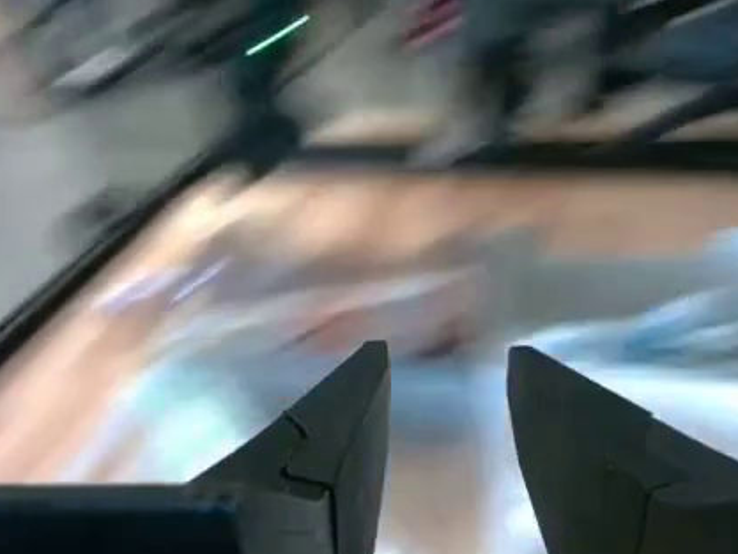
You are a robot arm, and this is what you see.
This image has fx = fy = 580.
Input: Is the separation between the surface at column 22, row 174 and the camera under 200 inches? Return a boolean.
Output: True
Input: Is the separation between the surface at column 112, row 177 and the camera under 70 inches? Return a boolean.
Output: False
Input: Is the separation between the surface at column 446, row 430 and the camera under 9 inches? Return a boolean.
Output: False
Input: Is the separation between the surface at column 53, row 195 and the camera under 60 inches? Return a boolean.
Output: False
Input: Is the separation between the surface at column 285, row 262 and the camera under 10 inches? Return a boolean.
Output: False
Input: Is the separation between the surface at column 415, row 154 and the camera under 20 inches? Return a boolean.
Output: False
